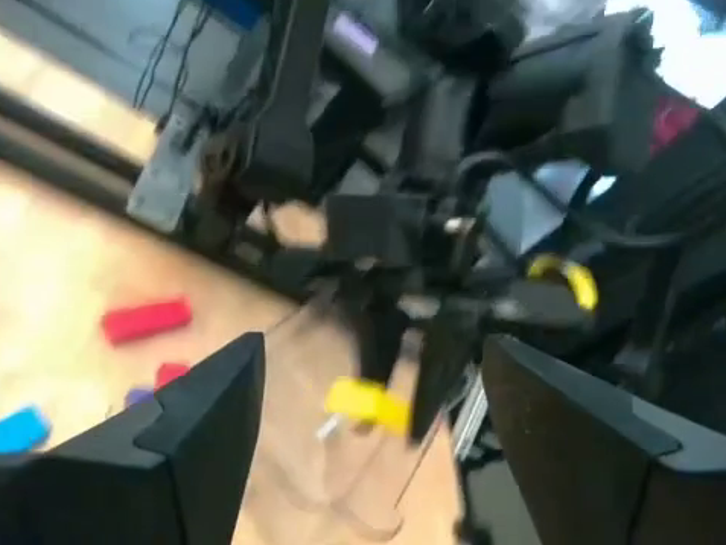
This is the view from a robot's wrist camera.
From this vantage point, how far off is the spot at pixel 257,200?
=> 471 millimetres
What's the z-distance of the spot at pixel 647,64 from the camera?
=> 253 millimetres
If you stretched a string from the spot at pixel 398,184 straight to the spot at pixel 257,200, how long would it be?
=> 219 millimetres
distance camera the spot at pixel 504,93
=> 269 millimetres
how far away is the spot at pixel 630,125 from the camera in this shot
=> 242 millimetres
Report the depth value at the spot at pixel 334,108.
=> 829 millimetres
What distance is the spot at pixel 122,422 from the camera at?
=> 64 millimetres
Can you estimate how far the spot at pixel 122,422 is from the spot at pixel 504,93?
=> 259 millimetres
